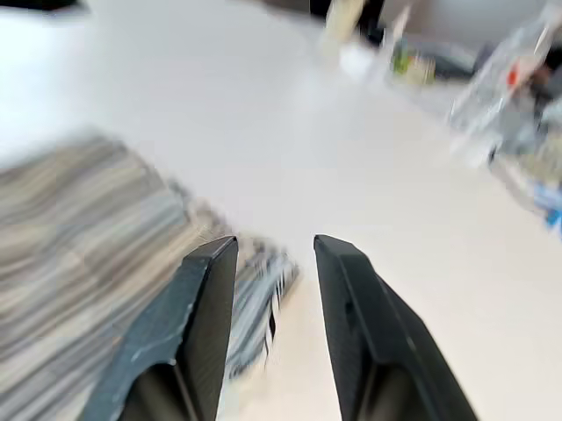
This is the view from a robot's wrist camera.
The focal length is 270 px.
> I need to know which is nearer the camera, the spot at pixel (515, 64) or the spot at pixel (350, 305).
spot at pixel (350, 305)
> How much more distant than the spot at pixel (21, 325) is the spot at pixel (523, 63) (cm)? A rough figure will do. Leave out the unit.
29
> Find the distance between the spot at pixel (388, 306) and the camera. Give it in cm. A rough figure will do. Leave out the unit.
6
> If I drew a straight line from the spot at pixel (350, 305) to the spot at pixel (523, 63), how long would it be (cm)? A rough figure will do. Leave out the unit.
64
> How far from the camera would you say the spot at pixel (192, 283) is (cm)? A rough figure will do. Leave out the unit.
7
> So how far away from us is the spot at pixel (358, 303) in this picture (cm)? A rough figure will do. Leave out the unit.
6
